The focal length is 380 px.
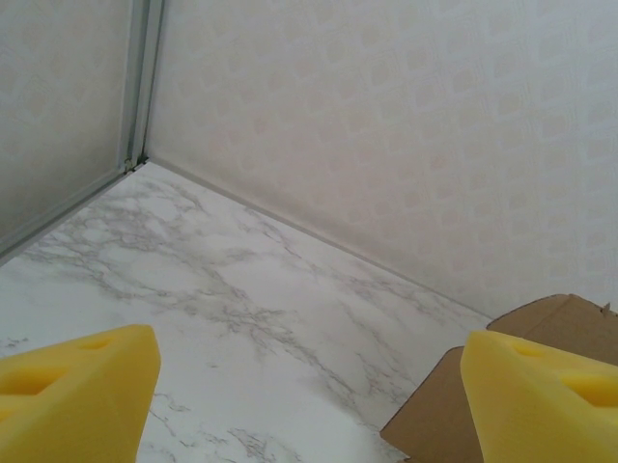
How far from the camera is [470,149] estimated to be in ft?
1.675

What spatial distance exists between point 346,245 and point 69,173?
427 mm

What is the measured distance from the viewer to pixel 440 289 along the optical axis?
64.5 cm

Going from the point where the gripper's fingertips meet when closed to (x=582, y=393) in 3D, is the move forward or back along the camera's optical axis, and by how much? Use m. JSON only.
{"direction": "back", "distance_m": 0.025}

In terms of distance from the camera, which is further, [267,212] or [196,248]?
[267,212]

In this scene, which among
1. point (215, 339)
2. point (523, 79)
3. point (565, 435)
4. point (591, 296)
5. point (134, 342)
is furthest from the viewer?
point (591, 296)

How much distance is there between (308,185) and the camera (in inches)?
23.89

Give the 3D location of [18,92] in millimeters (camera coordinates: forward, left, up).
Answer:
(380, 294, 140)

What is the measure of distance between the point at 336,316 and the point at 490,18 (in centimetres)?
40.3

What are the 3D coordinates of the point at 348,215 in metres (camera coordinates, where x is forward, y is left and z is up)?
(0.620, -0.066, 0.023)

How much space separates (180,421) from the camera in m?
0.339

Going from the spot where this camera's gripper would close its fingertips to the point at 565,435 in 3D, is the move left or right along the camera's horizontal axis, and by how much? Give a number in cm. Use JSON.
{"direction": "right", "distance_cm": 3.9}

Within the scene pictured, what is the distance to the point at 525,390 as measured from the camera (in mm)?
68

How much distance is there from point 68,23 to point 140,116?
19.4cm

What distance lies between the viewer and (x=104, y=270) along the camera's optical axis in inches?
16.82

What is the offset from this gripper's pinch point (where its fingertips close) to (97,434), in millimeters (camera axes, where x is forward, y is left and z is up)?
(-25, 40, -9)

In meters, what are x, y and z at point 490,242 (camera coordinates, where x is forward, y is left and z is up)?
(0.582, -0.282, -0.020)

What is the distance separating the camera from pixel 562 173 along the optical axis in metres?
0.498

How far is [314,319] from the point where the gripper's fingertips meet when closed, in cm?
40.2

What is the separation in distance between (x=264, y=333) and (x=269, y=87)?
0.336 m

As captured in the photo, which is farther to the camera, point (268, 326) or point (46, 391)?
point (268, 326)

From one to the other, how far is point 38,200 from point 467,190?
570mm

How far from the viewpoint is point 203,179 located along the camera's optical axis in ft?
2.111

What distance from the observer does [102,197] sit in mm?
510

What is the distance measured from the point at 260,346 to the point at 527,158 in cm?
42.0

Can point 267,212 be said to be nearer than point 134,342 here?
No

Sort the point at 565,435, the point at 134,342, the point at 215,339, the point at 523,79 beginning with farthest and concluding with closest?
the point at 523,79
the point at 215,339
the point at 134,342
the point at 565,435
